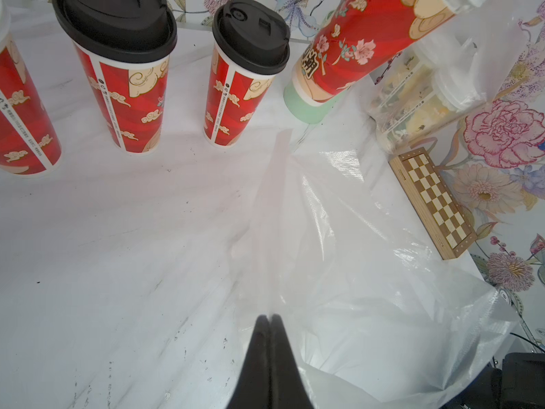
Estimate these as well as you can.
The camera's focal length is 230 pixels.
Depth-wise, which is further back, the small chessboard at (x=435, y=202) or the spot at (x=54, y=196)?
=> The small chessboard at (x=435, y=202), by depth.
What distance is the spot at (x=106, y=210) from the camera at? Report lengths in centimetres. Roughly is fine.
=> The camera is 28 cm from the spot at (x=106, y=210).
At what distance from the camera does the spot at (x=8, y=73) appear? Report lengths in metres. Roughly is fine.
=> About 0.17 m.
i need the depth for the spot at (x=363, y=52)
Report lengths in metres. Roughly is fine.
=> I'd say 0.34 m.
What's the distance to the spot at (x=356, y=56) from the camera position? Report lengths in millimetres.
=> Estimated at 347 mm.
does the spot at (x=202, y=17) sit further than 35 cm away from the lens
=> yep
